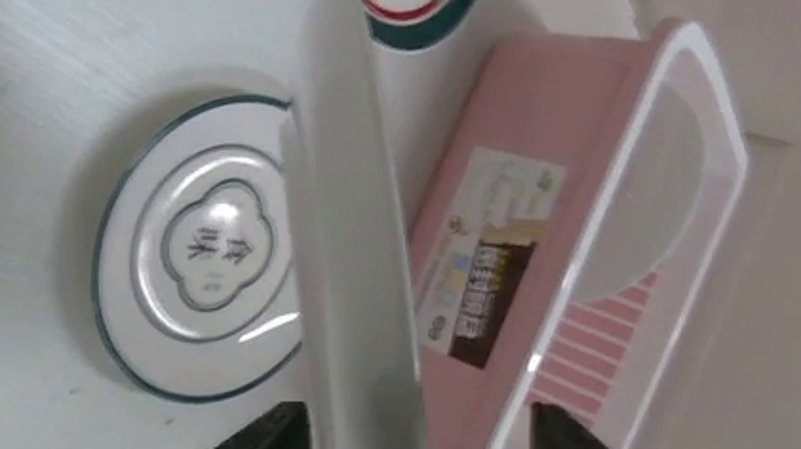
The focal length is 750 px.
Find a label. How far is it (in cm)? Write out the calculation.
Pixel: (499, 212)
Edges: (442, 353), (522, 158)
Apparent size = √((522 - 442)² + (353 - 158)²) = 211 px
Real size ≈ 14.8 cm
Depth = focal length · real size / apparent size = 750 · 14.8 / 211 = 52.6 cm
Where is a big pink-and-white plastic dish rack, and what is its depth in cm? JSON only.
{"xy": [586, 183], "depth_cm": 47.7}
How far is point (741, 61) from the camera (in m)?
0.776
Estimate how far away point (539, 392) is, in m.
0.776
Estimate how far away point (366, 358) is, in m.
0.150
